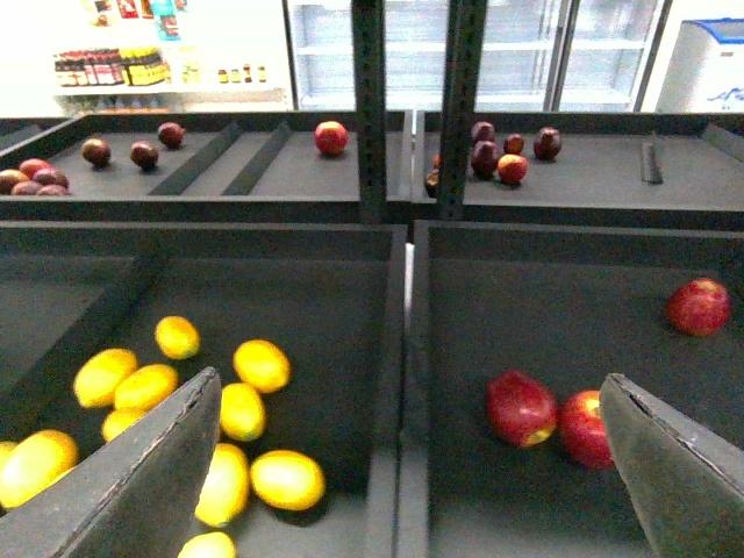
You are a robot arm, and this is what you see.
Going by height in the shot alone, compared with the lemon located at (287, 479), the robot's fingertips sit higher.
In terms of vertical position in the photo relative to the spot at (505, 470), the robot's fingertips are further up.
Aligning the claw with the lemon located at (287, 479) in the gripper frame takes 9.8 cm to the left and 34.9 cm down.
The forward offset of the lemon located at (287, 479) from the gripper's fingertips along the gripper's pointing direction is 24.0 cm.
